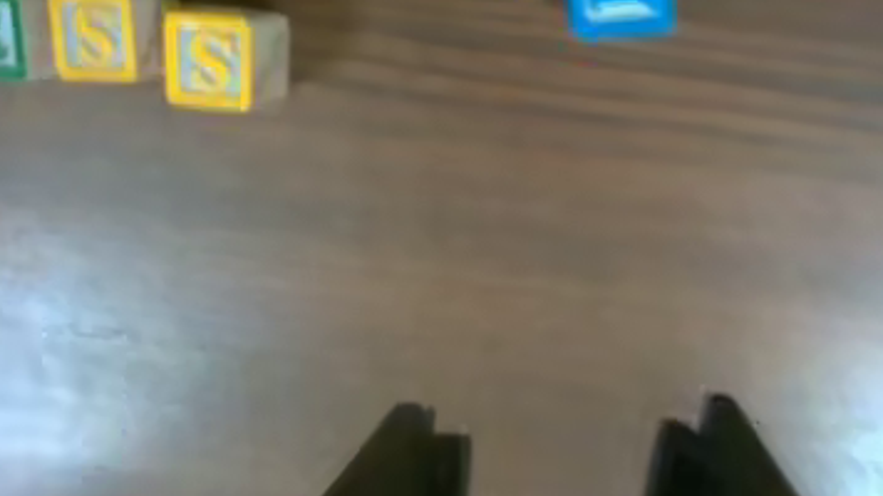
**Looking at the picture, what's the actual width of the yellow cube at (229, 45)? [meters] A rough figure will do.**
0.04 meters or so.

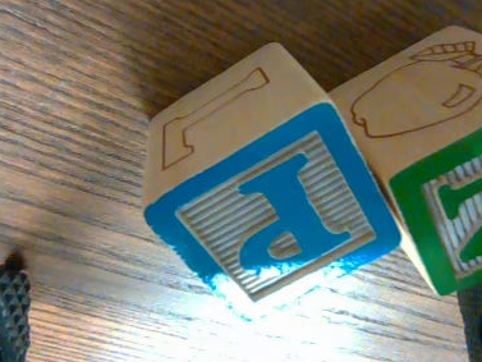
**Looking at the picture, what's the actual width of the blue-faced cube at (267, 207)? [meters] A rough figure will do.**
0.03 meters or so.

